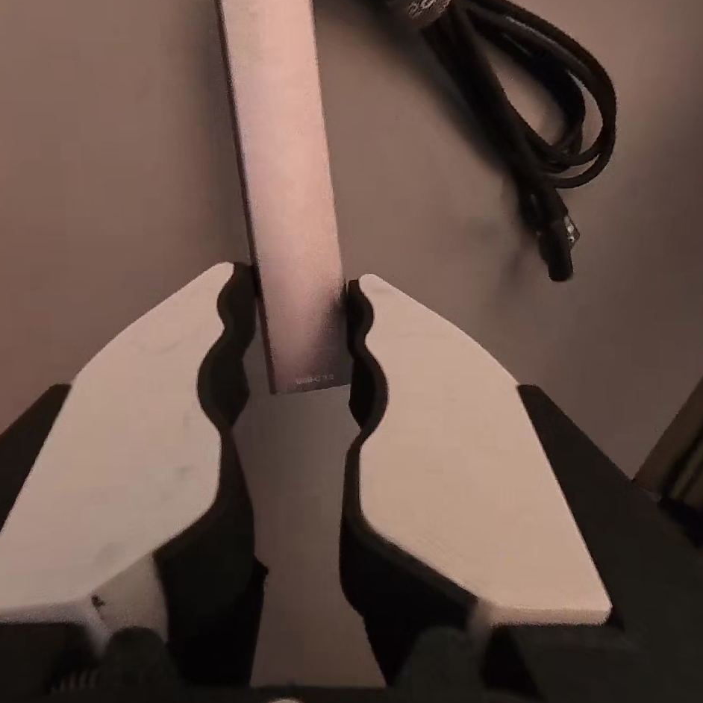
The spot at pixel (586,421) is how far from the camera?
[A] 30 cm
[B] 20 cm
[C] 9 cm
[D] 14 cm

A

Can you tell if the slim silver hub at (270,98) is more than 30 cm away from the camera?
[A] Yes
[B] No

B

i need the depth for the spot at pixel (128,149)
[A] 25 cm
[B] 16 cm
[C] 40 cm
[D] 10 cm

B

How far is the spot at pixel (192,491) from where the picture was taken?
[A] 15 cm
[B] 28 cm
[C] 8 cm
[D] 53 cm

C

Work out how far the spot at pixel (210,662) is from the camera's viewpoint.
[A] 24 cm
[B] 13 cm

A

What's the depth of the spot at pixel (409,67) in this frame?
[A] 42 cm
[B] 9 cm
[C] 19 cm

C

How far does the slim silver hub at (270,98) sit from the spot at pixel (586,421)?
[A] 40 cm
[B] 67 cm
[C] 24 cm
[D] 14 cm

C

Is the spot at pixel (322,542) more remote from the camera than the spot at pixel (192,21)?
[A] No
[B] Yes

B

